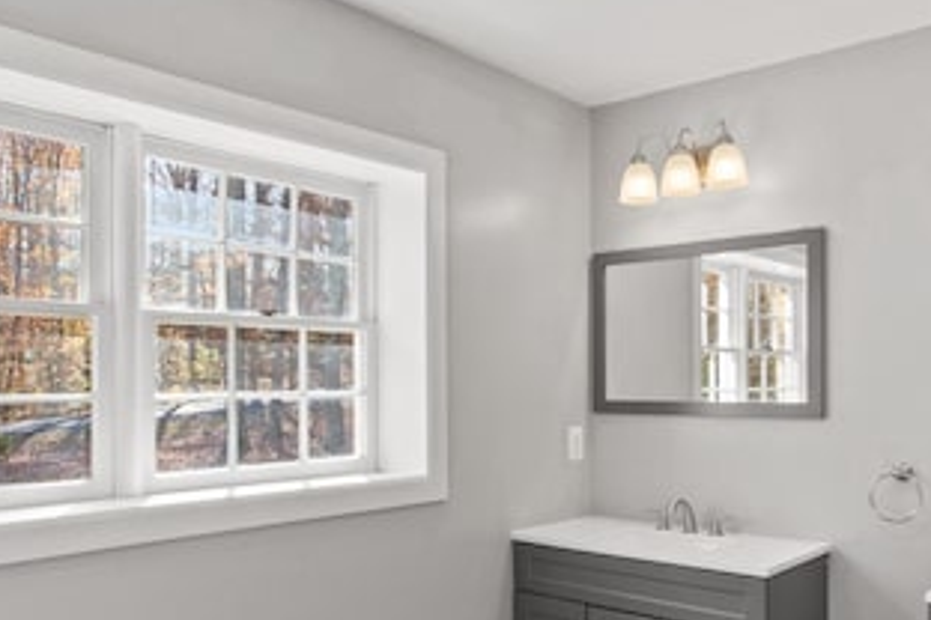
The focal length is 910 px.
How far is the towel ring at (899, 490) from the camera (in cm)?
284.6
